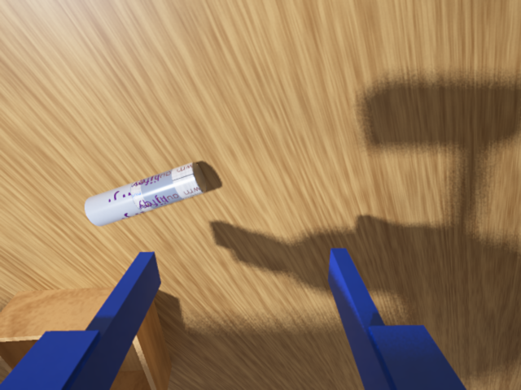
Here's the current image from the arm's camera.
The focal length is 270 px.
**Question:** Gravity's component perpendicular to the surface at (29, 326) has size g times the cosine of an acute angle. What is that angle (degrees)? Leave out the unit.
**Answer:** 90

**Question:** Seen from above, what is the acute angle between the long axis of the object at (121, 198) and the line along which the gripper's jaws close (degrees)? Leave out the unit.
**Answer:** 17

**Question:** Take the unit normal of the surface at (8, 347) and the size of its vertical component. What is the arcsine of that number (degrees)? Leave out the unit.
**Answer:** 0

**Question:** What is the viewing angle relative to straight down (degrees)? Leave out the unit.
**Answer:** 32

